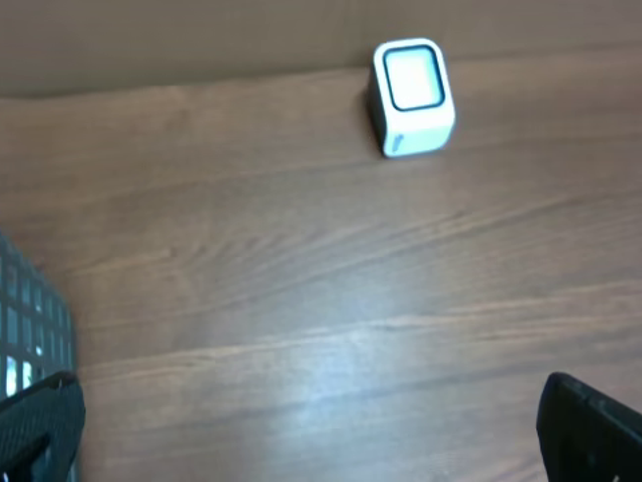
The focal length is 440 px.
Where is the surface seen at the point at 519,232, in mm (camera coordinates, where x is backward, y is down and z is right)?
(-556, -11, 250)

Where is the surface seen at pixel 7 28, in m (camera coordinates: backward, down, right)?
(-0.508, -0.258, -0.381)

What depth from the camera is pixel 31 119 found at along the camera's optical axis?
567 millimetres

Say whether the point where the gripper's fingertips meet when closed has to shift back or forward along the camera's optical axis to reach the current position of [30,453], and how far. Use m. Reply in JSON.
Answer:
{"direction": "back", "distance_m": 0.018}

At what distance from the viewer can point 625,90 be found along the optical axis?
0.672m

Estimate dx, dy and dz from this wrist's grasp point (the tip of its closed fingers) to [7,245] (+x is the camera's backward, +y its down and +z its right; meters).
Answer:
(-0.224, -0.031, -0.235)

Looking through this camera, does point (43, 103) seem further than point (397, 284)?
Yes

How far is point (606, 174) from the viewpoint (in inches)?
23.80

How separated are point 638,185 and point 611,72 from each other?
203 millimetres

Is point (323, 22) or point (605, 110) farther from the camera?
point (605, 110)

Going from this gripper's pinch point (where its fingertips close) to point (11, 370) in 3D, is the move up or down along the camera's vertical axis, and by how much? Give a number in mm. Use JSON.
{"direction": "down", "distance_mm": 55}

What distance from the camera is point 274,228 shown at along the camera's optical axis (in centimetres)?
53.1

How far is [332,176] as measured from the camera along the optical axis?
56.8cm

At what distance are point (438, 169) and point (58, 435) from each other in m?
0.559

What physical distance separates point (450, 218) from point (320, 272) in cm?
18.1

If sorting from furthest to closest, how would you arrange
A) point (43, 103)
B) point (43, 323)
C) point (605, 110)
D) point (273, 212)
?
point (605, 110), point (43, 103), point (273, 212), point (43, 323)

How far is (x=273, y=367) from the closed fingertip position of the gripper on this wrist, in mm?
385

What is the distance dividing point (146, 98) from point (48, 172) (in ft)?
0.533

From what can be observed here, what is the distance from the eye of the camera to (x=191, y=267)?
1.645 feet

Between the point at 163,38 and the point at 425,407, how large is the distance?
55.0 cm

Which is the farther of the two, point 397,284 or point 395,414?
point 397,284

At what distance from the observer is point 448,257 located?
0.534 meters

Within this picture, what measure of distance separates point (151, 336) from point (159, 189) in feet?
0.609

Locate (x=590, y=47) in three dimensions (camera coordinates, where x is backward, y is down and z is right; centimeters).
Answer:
(-70.2, -30.7, 42.7)

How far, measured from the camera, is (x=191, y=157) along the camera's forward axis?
56.2cm

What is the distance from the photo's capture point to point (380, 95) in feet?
1.793

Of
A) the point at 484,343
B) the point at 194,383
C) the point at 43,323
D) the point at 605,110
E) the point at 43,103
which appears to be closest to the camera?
the point at 43,323
